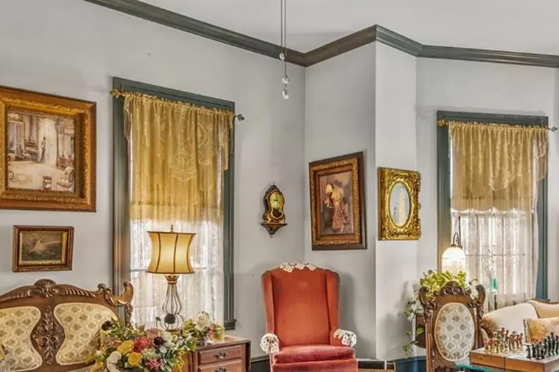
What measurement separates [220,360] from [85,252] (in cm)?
145

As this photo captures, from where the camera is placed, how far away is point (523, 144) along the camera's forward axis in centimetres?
583

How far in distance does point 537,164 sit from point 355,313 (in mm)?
2691

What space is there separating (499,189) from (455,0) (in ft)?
6.93

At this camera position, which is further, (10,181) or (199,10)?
(199,10)

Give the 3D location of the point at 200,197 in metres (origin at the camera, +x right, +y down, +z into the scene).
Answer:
(-0.72, 0.14, 5.38)

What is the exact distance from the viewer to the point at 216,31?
5679 mm

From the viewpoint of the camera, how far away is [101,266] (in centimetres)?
485

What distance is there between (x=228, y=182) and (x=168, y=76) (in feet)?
3.65

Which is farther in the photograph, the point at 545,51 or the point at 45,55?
the point at 545,51

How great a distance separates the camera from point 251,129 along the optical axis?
231 inches

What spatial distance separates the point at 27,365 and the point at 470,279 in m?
4.21

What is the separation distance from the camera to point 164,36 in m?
5.47

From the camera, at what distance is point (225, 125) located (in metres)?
5.62

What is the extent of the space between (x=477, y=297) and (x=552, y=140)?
268 centimetres

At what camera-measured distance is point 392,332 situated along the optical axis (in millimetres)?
5199

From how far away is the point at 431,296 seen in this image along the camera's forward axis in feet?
13.7

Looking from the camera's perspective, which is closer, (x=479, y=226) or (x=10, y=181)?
(x=10, y=181)

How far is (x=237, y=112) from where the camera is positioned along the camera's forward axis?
5.80 meters

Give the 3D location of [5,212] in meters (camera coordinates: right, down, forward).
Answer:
(-2.05, 0.25, 4.51)

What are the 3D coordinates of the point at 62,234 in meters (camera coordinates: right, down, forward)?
(-1.71, 0.43, 4.67)
